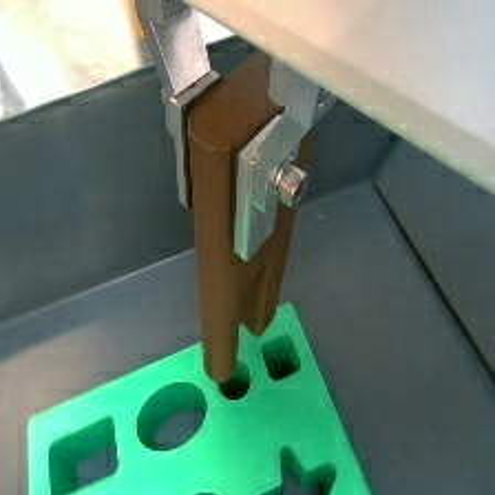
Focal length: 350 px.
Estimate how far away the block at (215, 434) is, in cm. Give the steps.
Actual span ≈ 24.1 cm
Opposite edges: (27, 434), (345, 434)
Span in pixels = 345 − 27 = 318 px
Distance = focal length × actual span / span in pixels = 350 × 24.1 / 318 = 26.5 cm
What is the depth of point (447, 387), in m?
0.294
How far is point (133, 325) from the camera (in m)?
0.357
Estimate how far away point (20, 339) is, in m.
0.367
